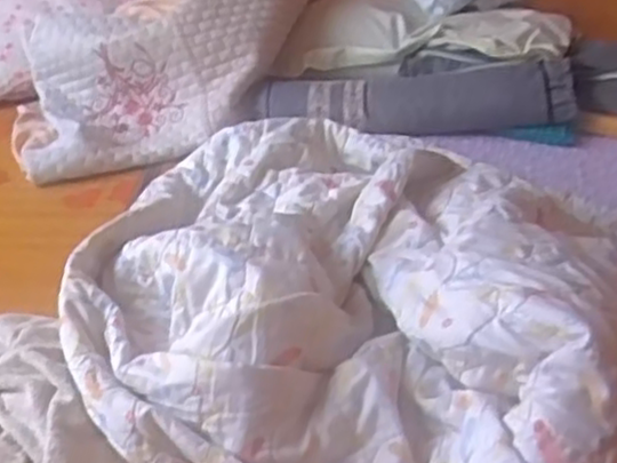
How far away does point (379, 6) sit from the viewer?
169.0 centimetres

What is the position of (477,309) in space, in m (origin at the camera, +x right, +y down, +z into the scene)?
(0.137, 0.064, 0.673)

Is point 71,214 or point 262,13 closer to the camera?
point 71,214

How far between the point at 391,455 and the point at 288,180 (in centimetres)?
48.7

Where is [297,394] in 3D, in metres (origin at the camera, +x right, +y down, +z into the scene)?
(-0.010, 0.140, 0.687)

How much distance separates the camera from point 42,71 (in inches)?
57.85

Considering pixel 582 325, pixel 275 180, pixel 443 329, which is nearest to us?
pixel 582 325

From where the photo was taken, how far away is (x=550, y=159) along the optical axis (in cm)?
130.9

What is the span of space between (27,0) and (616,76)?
1123 millimetres

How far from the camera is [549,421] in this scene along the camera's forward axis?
23.24 inches

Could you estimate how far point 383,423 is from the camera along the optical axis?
68.0cm

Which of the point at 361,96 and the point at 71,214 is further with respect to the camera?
the point at 361,96

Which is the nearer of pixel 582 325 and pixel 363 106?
pixel 582 325

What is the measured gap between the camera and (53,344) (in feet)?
2.523

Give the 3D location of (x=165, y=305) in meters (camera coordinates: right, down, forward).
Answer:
(-0.151, 0.078, 0.832)

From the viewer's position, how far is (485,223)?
0.794 meters

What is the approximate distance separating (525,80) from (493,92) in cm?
5.8

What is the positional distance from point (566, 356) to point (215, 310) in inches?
12.15

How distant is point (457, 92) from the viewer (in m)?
1.399

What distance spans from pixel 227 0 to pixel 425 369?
92.9 centimetres

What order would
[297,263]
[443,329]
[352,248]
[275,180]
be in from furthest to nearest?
[275,180]
[352,248]
[297,263]
[443,329]

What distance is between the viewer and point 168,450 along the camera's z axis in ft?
2.151

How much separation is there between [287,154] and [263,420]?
0.552 metres
